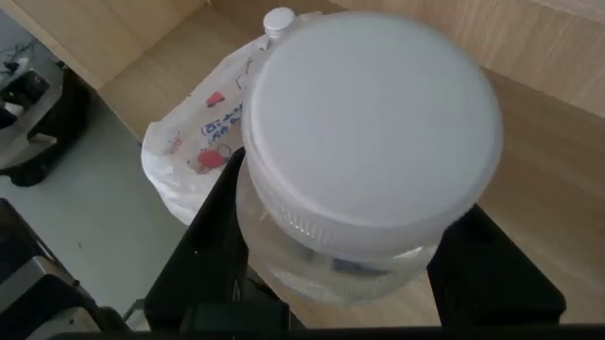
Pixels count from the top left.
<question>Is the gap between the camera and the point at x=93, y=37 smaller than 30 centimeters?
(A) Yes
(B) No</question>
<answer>B</answer>
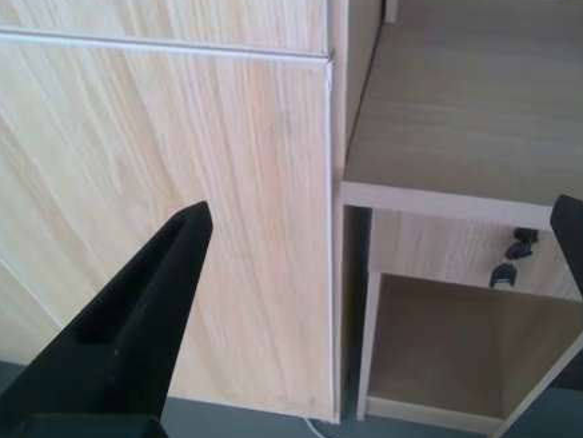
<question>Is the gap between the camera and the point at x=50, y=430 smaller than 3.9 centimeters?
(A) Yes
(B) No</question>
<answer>B</answer>
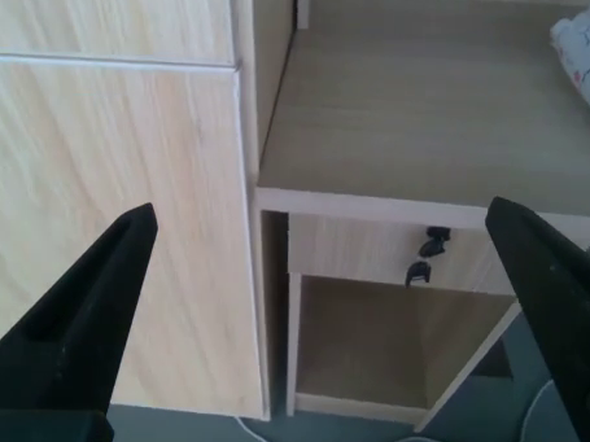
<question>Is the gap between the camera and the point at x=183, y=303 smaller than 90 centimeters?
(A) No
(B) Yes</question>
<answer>B</answer>
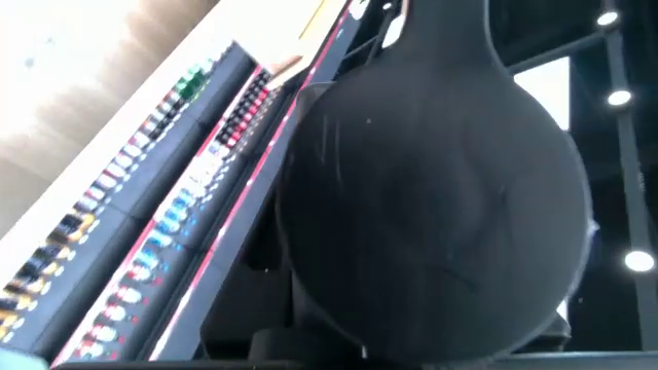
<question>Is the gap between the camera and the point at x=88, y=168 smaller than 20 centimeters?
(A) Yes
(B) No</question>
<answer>B</answer>
